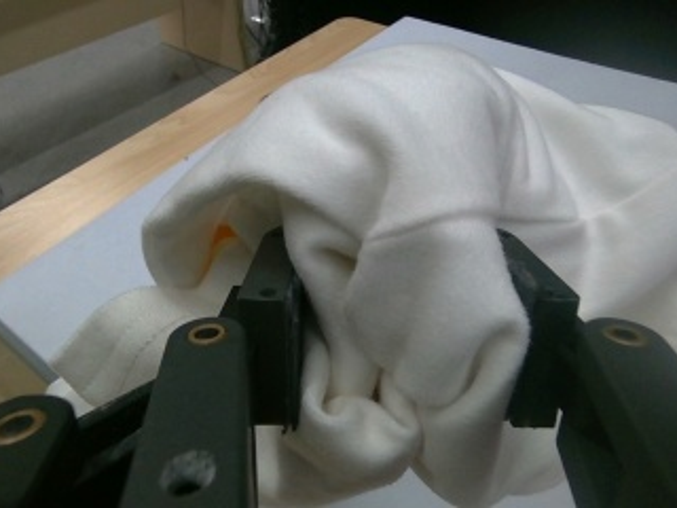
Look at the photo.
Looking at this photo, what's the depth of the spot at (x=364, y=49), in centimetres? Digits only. 56.4
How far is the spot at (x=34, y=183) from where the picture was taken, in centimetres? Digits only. 152.2
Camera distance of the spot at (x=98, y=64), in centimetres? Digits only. 206.1
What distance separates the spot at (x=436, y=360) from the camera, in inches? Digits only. 3.0
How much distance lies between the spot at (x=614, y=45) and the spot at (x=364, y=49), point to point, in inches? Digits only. 12.7
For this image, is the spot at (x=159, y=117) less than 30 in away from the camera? No
